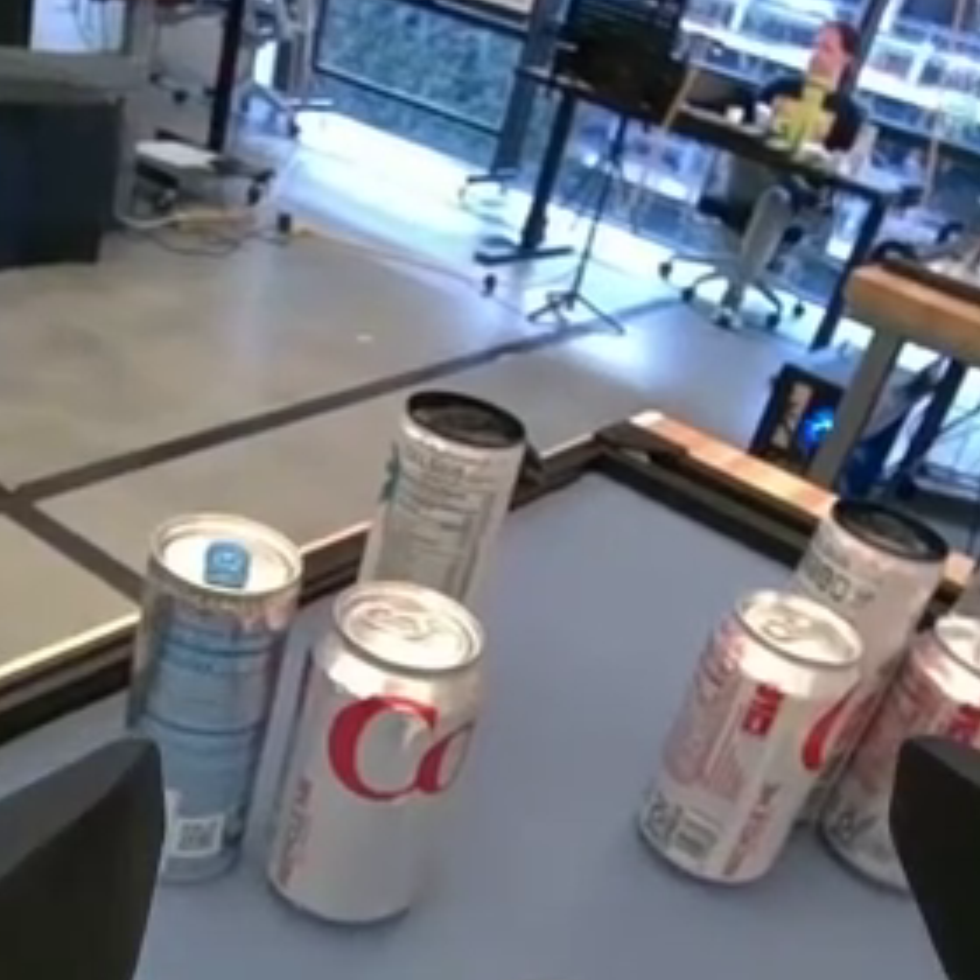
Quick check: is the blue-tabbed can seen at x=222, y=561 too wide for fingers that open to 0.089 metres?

no

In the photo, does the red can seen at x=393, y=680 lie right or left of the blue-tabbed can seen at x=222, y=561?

right

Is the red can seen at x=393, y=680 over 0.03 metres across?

yes

